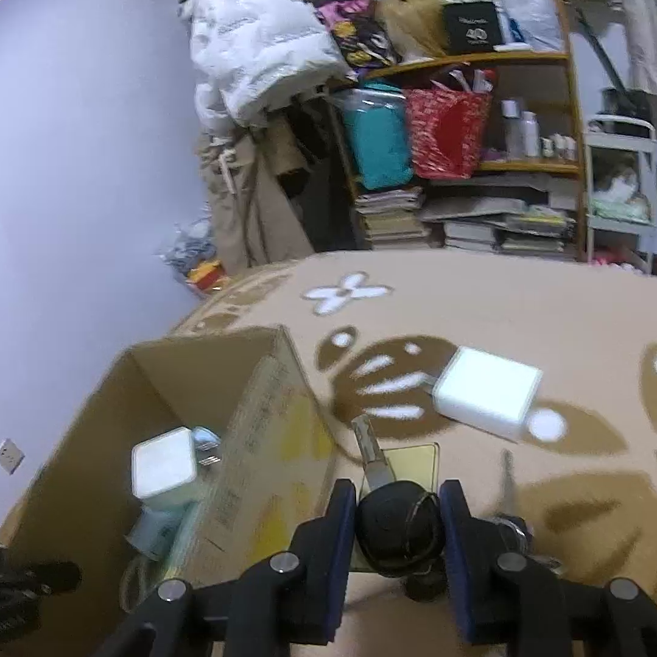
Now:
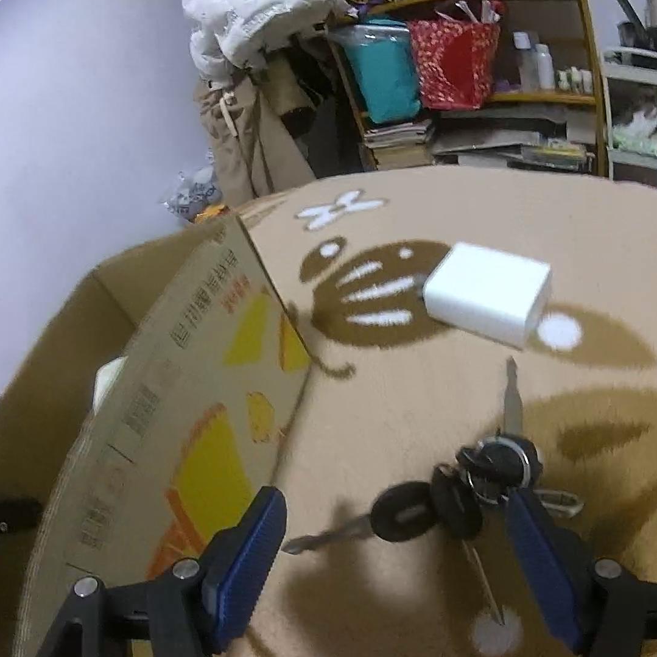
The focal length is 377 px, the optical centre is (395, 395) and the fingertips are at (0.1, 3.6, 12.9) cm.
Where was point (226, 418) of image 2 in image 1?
[280, 506]
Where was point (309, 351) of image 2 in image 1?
[333, 439]
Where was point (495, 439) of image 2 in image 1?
[495, 519]
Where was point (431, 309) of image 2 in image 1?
[439, 406]
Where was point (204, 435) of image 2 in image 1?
[267, 523]
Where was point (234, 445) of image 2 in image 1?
[286, 527]
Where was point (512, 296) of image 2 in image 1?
[508, 398]
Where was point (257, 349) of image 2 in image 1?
[299, 445]
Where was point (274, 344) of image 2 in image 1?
[310, 439]
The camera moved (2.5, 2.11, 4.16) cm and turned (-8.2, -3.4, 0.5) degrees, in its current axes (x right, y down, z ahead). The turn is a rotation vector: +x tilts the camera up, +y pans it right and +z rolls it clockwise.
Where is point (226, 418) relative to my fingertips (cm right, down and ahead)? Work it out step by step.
Match in image 1: (280, 506)
Lens distortion: small
With the camera's turn undone = (280, 506) rotated by (8.2, 3.4, -0.5) degrees = (308, 449)
Shift in x = 308 - 226 = 82 px
Pixels from centre = 308 - 395 = -87 px
Depth = (focal length * move right - pixels from centre * move ahead) / shift = (377 * 2.5 - (-87) * 4.16) / 82 = (942.5 - (-361.92)) / 82 = 1304.42 / 82 = 15.9 cm
Right of the camera ~ -7.7 cm
Down from the camera ~ 1.0 cm
From the fingertips = (right, down, depth) - fingertips = (-7.7, 1.0, 15.9) - (0.1, 3.6, 12.9) = (-7.8, -2.6, 3.0) cm
Between the fingers? no
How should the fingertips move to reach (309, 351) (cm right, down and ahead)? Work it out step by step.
Match in image 1: (333, 439)
Lens distortion: small
With the camera's turn undone = (333, 439) rotated by (8.2, 3.4, -0.5) degrees = (356, 385)
Shift in x = 356 - 309 = 47 px
Pixels from centre = 356 - 395 = -39 px
Depth = (focal length * move right - pixels from centre * move ahead) / shift = (377 * 2.5 - (-39) * 4.16) / 47 = (942.5 - (-162.24)) / 47 = 1104.74 / 47 = 23.5 cm
Right of the camera = (x - centre x) * depth / focal length = (309 - 395) * 23.5 / 377 = -5.4 cm
Down from the camera = (y - centre y) * depth / focal length = (351 - 395) * 23.5 / 377 = -2.7 cm
From the fingertips = (right, down, depth) - fingertips = (-5.4, -2.7, 23.5) - (0.1, 3.6, 12.9) = (-5.5, -6.3, 10.6) cm
Between the fingers? no
